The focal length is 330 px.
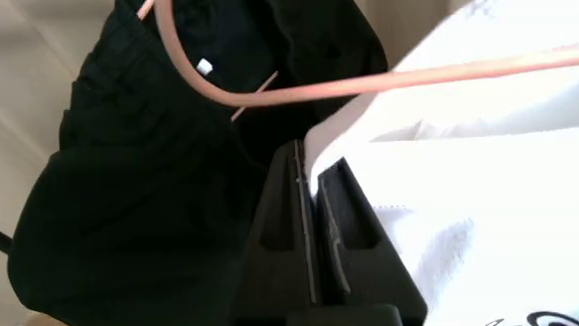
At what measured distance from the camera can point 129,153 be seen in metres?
0.23

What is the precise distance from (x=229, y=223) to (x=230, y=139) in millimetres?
80

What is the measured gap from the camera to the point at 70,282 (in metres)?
0.22

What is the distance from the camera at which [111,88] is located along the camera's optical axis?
213 mm

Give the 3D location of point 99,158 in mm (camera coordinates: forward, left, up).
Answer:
(215, 129, 3)

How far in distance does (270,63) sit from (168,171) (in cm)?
16.2

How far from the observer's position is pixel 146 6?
0.734 ft

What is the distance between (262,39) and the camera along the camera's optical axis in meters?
0.34

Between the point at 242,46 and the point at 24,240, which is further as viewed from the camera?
the point at 242,46

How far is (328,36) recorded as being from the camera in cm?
38.6

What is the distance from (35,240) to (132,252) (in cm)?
6.2

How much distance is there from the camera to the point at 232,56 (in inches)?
12.85

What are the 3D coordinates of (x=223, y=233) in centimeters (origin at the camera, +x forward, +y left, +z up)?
(29.3, 6.0, -6.4)

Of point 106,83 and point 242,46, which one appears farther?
point 242,46

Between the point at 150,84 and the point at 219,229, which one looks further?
the point at 219,229

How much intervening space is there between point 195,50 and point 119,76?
0.10 m

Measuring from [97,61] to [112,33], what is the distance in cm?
2.1

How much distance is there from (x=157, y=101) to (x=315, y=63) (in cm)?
18.9

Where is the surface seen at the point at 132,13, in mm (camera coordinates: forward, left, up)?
(209, 103, 98)

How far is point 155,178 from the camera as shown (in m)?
0.24

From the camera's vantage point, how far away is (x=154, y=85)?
0.743ft
